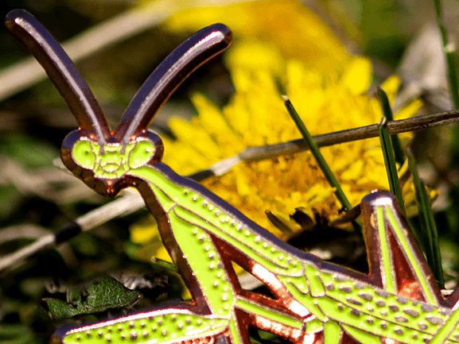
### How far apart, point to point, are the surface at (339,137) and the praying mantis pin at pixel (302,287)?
16 mm.

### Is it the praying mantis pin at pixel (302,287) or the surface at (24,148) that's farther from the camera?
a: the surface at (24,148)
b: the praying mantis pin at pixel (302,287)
a

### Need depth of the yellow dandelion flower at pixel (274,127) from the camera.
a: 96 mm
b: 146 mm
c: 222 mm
a

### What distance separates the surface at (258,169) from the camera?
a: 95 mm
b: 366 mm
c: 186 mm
a

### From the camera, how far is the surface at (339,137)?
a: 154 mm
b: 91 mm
b

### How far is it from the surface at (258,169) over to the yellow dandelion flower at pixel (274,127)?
5 mm.

